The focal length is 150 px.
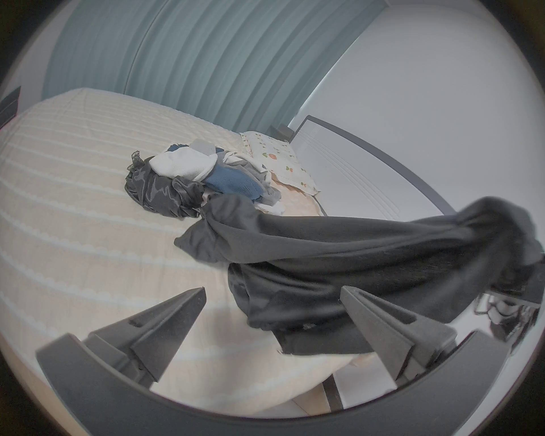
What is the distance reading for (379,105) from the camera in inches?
23.31

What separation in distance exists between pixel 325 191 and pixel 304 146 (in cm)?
48.5

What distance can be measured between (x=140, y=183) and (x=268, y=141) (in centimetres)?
95.2

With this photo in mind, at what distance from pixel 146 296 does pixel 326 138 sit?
3.698ft

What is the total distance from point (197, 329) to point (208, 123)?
3.917ft

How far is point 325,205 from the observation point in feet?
2.579

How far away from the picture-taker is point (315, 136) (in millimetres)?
987

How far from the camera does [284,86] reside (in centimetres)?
116.1

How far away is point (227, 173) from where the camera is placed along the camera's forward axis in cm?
39.6

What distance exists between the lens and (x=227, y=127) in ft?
4.367

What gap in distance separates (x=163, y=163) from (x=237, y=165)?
0.777 ft

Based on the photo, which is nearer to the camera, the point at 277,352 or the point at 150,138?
the point at 277,352

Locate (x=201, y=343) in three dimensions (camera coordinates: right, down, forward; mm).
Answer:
(-107, 191, 168)

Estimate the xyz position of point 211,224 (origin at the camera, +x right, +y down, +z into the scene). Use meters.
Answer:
(-0.114, 0.013, 0.268)

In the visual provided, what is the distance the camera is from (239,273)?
0.889 ft

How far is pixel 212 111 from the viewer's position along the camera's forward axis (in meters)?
1.174

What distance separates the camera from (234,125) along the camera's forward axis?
1.353m

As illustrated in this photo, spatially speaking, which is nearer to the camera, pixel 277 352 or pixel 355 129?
pixel 277 352

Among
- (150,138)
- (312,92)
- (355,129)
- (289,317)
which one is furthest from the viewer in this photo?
(312,92)

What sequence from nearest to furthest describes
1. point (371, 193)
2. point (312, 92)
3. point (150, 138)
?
1. point (150, 138)
2. point (371, 193)
3. point (312, 92)

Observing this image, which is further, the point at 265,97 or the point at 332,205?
the point at 265,97

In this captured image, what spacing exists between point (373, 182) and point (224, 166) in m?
0.623

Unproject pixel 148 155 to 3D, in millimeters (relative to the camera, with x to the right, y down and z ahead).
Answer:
(-405, -203, 372)
